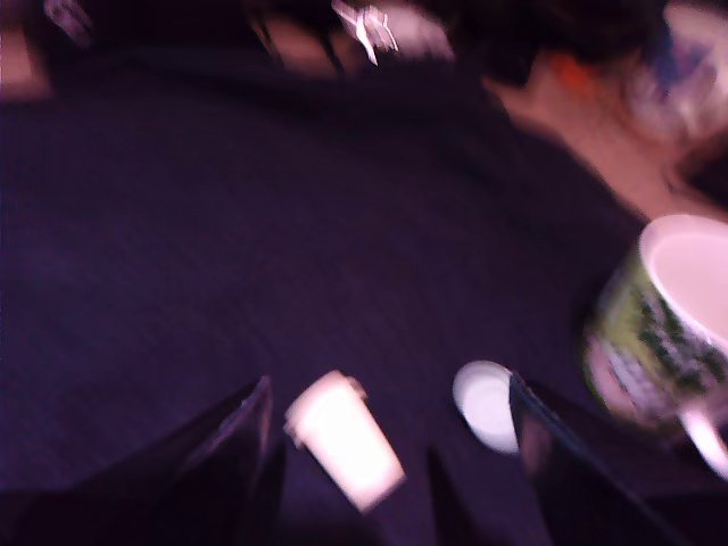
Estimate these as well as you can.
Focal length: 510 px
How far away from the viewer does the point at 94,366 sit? about 23.5 cm
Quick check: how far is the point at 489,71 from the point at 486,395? about 33.8 cm
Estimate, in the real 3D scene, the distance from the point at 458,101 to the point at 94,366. about 29.3 cm
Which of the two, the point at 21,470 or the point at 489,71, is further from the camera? the point at 489,71
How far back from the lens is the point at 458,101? about 37.8 cm
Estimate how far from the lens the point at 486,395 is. about 25.8 cm
